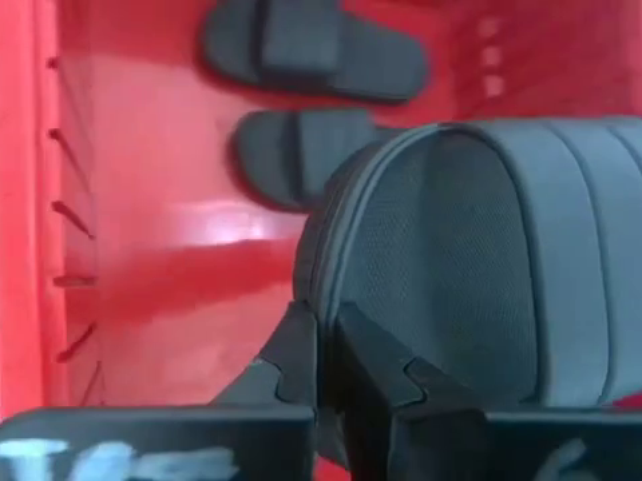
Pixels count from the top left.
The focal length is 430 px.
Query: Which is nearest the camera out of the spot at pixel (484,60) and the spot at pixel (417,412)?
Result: the spot at pixel (417,412)
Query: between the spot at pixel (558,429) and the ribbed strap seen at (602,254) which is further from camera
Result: the ribbed strap seen at (602,254)
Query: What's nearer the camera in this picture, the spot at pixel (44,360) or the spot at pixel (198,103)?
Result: the spot at pixel (44,360)
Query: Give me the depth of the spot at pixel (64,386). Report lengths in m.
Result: 0.175 m
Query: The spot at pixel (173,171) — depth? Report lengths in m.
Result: 0.388 m
